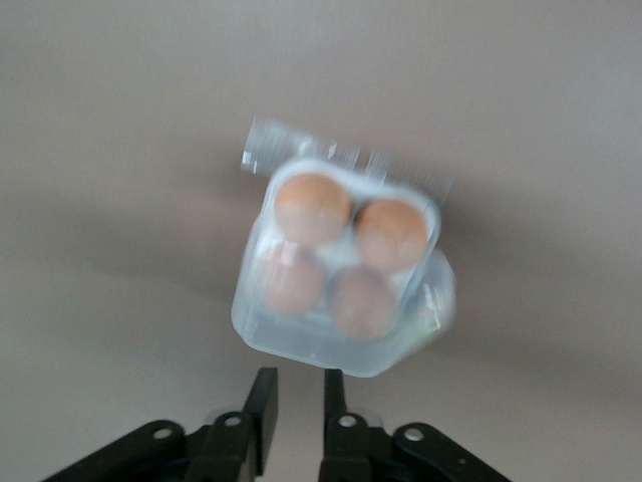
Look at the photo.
<question>Ignore everything else; how wide is the orange-brown egg seen at (364, 300)?
(a) 0.9 centimetres (b) 1.8 centimetres (c) 0.4 centimetres (d) 3.9 centimetres</question>
<answer>(d)</answer>
